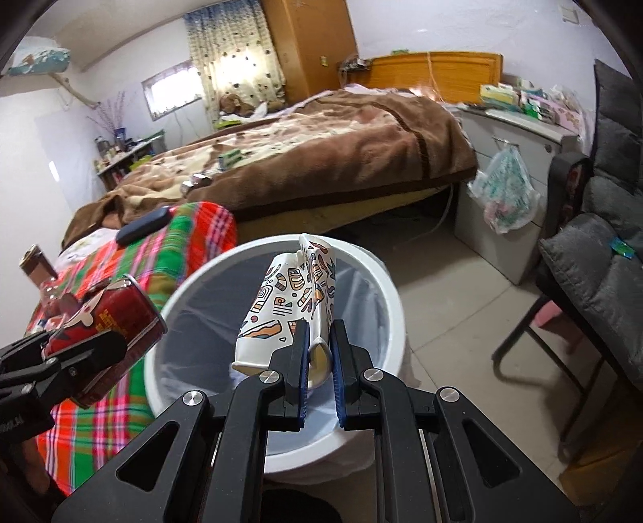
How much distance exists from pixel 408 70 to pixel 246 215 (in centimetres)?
135.1

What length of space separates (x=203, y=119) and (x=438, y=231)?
2.52 metres

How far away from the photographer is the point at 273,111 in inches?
85.12

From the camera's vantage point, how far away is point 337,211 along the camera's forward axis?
2.353 ft

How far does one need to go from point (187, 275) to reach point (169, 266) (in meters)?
0.03

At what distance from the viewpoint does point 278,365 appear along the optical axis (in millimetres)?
84

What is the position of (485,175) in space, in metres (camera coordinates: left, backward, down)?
(-0.539, -0.610, -0.289)

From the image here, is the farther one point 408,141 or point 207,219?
point 408,141

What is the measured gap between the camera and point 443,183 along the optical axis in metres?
0.73

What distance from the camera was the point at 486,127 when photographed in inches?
21.45

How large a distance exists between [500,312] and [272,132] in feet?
4.30

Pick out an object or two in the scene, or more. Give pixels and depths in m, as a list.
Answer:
- bin (386, 290): 0.192 m
- crushed patterned paper cup (285, 306): 0.142 m
- hanging plastic bag (502, 193): 0.560 m
- can (109, 318): 0.098 m

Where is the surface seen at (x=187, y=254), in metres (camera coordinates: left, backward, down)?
(0.203, -0.358, -0.019)

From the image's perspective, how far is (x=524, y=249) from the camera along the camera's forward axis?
59.8 cm

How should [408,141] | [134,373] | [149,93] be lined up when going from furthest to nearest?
[149,93] → [408,141] → [134,373]

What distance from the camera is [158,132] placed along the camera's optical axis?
197.2 cm

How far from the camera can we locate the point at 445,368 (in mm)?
573

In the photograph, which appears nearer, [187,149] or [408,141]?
[408,141]
